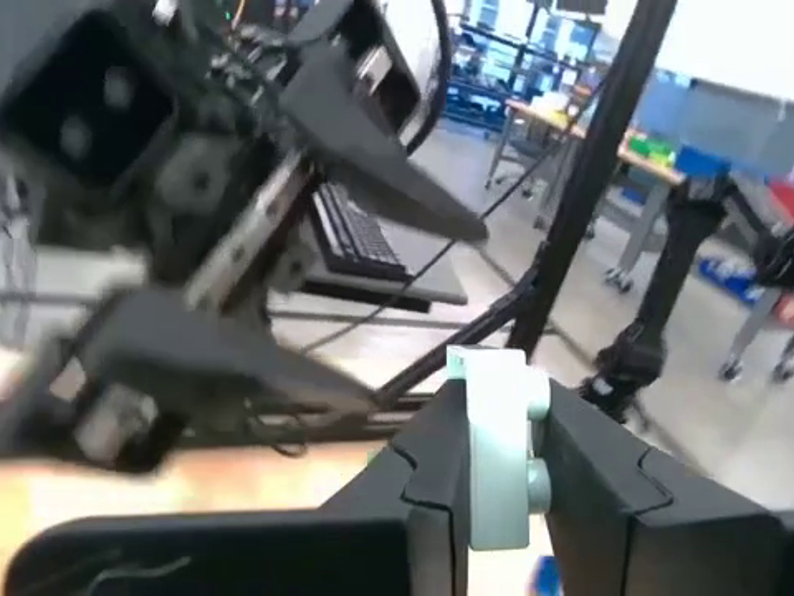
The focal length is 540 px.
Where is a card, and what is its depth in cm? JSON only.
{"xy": [495, 434], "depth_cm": 8.8}
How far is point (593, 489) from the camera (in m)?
0.07
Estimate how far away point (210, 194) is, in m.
0.17
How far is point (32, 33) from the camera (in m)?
0.14
